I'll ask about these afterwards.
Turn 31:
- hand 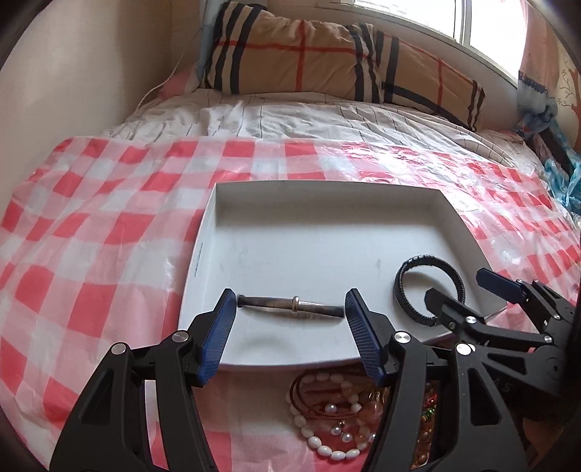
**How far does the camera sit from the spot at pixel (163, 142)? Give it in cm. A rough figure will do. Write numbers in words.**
Forty centimetres.

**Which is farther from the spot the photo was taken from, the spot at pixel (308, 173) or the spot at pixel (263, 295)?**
The spot at pixel (308, 173).

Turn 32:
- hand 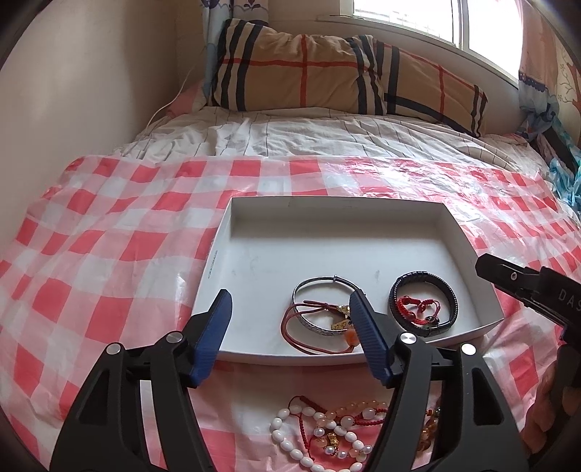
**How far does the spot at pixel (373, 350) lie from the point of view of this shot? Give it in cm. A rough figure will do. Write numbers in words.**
Eight centimetres.

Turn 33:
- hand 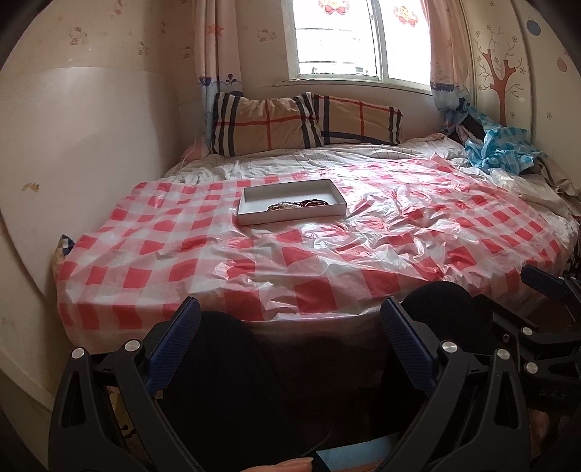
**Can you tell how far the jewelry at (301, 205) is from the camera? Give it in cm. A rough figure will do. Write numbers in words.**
Sixty-three centimetres.

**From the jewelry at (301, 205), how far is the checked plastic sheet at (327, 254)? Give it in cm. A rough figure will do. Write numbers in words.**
Twenty-four centimetres.

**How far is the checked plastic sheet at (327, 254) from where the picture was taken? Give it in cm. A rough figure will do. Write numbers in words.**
Forty-three centimetres.

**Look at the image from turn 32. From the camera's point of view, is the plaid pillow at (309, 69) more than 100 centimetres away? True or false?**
False.

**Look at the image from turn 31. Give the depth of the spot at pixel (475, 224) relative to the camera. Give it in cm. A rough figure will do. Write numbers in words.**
Twenty-five centimetres.

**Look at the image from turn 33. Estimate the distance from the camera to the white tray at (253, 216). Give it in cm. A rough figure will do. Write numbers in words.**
Fifty-seven centimetres.

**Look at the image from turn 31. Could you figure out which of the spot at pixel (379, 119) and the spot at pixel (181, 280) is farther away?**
The spot at pixel (379, 119).

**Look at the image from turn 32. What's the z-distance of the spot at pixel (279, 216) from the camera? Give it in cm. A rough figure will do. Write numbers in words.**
Twenty-eight centimetres.

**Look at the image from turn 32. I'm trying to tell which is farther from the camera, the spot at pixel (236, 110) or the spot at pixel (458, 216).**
The spot at pixel (236, 110).

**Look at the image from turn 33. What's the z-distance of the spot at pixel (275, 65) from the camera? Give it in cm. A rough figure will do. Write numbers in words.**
One hundred thirteen centimetres.

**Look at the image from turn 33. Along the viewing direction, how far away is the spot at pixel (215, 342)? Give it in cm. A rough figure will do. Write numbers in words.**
Twenty-five centimetres.

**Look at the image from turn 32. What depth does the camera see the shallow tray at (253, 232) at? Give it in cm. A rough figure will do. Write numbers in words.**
Twenty-seven centimetres.

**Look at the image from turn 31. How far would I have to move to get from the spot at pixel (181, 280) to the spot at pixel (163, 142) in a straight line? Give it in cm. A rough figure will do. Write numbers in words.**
Thirty-seven centimetres.

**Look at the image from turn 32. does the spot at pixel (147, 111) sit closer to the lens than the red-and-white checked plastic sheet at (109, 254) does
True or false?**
False.

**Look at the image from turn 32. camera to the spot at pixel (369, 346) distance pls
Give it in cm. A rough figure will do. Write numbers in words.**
Eight centimetres.

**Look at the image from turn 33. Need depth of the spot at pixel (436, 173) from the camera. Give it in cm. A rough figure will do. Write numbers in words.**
Eighty-one centimetres.

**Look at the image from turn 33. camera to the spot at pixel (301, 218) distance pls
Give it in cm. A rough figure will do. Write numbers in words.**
Fifty-nine centimetres.

